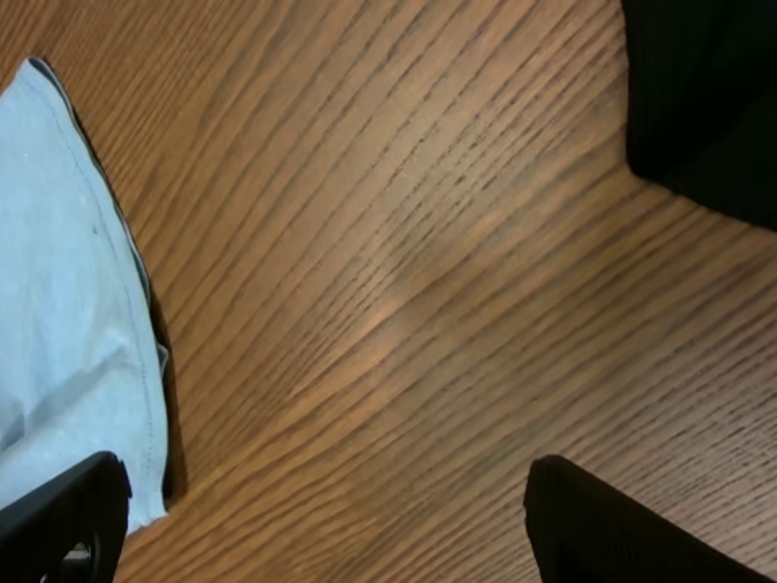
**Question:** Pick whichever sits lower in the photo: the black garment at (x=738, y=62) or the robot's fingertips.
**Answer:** The robot's fingertips

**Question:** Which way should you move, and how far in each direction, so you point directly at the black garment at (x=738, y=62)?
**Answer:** Right by 12 cm; up by 7 cm

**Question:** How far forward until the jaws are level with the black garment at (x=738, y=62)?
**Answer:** 10 cm

